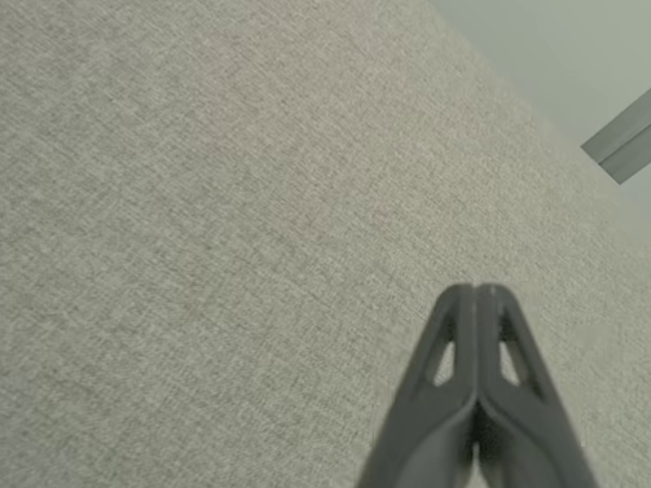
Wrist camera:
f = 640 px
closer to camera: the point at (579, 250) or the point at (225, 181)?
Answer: The point at (225, 181)
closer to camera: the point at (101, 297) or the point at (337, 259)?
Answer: The point at (101, 297)
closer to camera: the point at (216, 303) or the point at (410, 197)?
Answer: The point at (216, 303)
